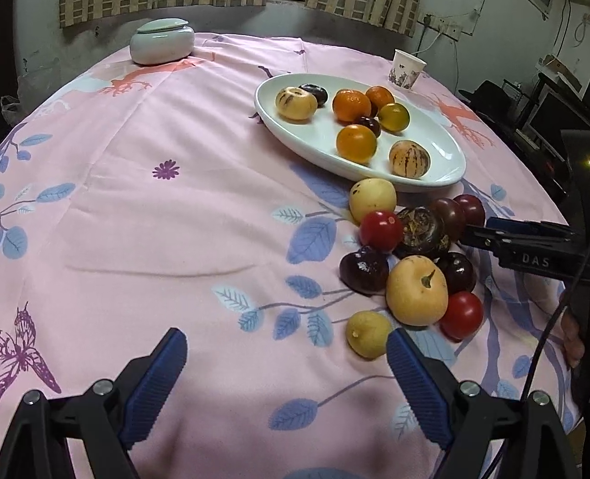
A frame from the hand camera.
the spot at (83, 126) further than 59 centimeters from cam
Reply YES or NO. NO
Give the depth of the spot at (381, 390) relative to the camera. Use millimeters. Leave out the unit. 132
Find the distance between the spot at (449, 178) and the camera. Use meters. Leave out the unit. 0.244
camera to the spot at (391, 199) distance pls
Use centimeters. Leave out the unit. 20.1
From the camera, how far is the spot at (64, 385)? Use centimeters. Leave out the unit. 9.6
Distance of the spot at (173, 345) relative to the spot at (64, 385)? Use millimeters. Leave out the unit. 83
